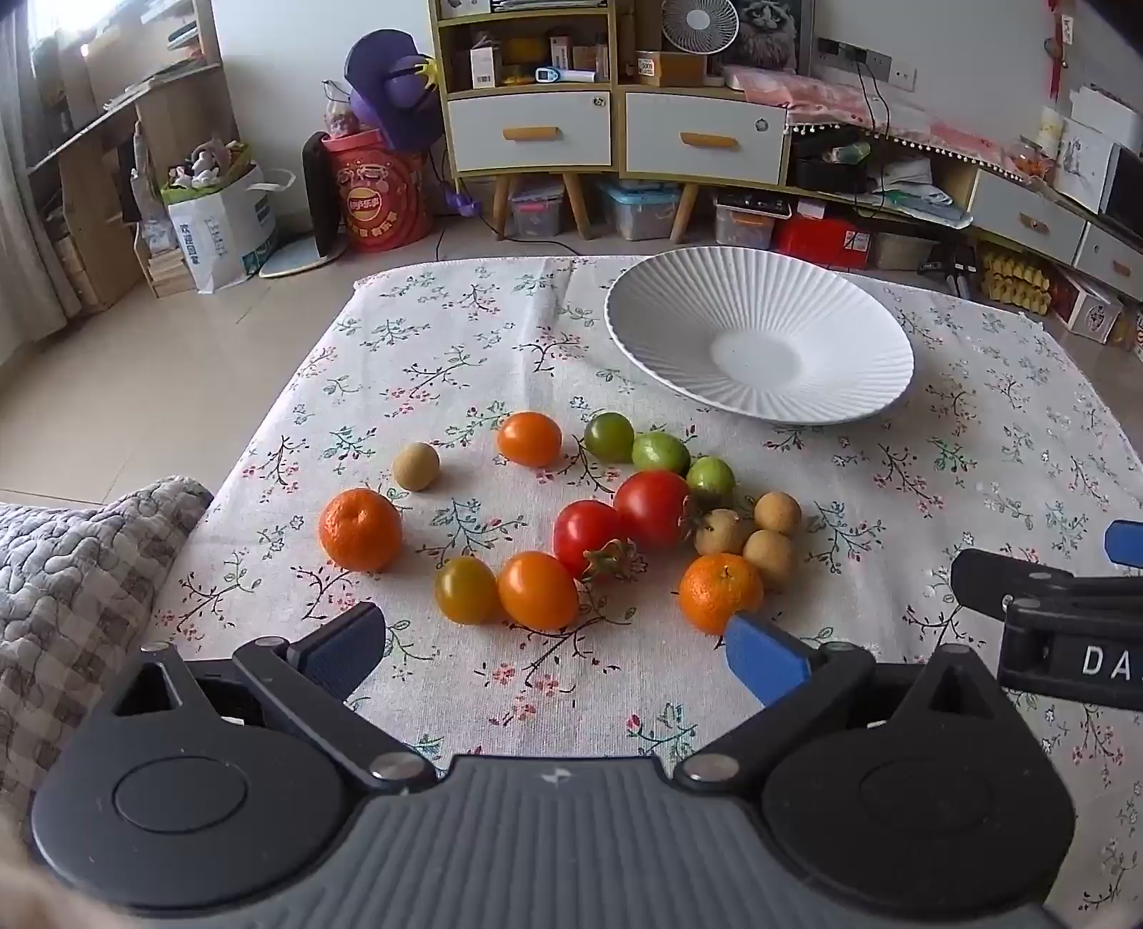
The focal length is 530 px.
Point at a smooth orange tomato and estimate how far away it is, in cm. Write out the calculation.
Position in the image: (537, 588)
Edges: (498, 591), (577, 591)
Apparent span = 577 − 498 = 79 px
Actual span ≈ 3.4 cm
Distance from the camera = focal length × actual span ÷ apparent span = 530 × 3.4 ÷ 79 = 22.8 cm
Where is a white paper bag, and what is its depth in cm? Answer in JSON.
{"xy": [228, 230], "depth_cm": 114.6}
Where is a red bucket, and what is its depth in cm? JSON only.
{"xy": [378, 182], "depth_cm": 113.0}
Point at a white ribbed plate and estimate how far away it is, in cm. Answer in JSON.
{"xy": [771, 336], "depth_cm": 35.8}
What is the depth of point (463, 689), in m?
0.218
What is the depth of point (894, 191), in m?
0.945
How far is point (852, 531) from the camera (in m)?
0.255
